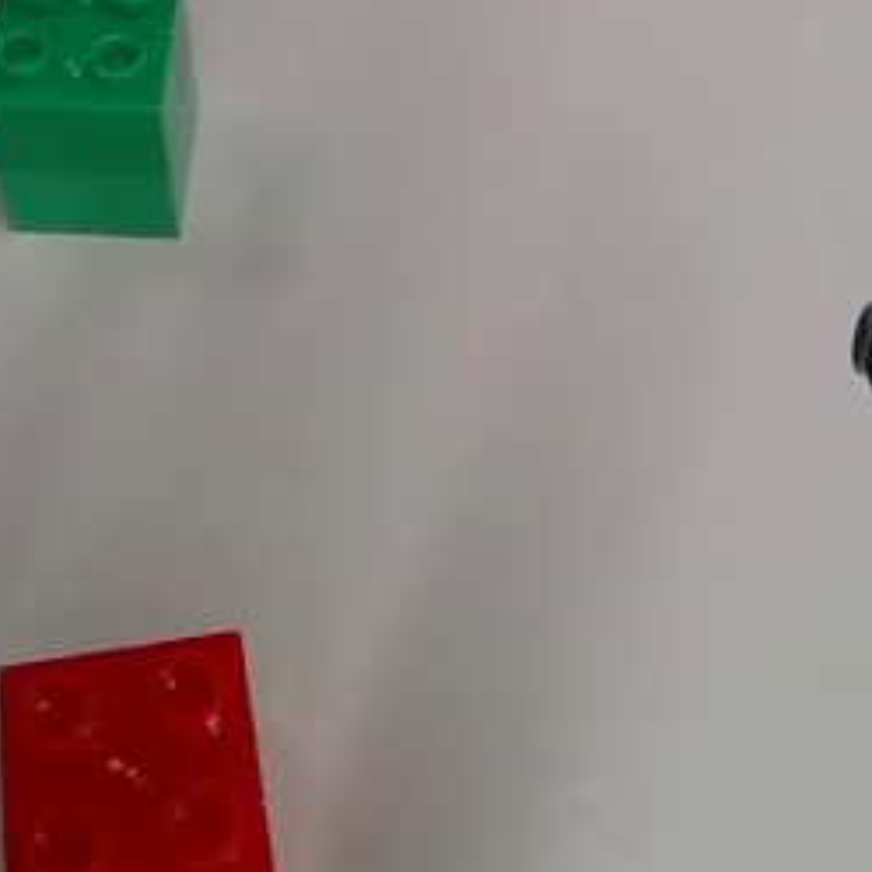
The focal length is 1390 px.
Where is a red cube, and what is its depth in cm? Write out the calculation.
Location: (141, 856)
Endpoints: (3, 821), (260, 784)
Span in the image = √((260 - 3)² + (821 - 784)²) = 260 px
Real span ≈ 3.0 cm
Depth = focal length × real span / span in the image = 1390 × 3.0 / 260 = 16.0 cm
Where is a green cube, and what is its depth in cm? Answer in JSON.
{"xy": [85, 96], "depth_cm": 21.1}
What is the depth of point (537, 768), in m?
0.188
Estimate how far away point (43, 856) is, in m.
0.155
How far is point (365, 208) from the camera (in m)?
0.244
